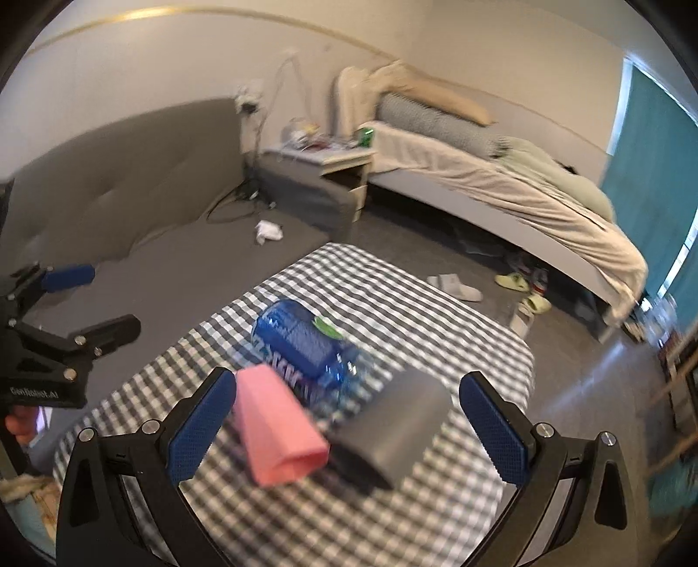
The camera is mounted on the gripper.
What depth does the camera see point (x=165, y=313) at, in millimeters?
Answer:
roughly 548 millimetres
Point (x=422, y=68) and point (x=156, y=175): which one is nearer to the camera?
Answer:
point (x=156, y=175)
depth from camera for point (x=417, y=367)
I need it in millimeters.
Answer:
roughly 306 millimetres
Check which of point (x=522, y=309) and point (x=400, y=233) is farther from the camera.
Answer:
point (x=400, y=233)
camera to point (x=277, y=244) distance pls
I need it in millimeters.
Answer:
roughly 813 millimetres
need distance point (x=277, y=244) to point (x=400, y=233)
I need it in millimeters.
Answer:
roughly 1002 millimetres
